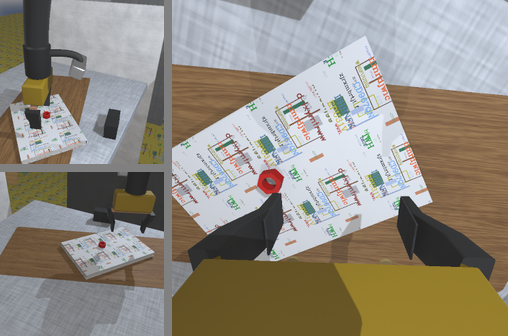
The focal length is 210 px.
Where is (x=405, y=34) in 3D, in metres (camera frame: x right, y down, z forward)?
(0.049, -0.101, 0.155)

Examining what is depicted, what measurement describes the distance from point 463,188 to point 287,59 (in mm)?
198

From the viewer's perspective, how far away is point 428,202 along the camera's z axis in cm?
19.7

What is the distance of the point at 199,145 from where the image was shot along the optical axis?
17.9 centimetres

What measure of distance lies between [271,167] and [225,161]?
0.041 meters

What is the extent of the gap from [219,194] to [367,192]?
14.1 centimetres

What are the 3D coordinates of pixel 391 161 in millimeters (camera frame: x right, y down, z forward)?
(45, -6, 181)

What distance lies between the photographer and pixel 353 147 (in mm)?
177

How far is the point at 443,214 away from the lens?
21.8 centimetres

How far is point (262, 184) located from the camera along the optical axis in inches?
7.21

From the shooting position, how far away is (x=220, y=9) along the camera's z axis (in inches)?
5.94

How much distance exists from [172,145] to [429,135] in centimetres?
23.8

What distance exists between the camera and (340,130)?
6.74 inches

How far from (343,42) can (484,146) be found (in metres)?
0.151

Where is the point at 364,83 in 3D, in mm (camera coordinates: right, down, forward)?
(18, -64, 156)

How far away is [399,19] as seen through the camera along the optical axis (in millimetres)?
151

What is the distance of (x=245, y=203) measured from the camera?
20.2 cm

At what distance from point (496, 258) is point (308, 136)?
0.807ft
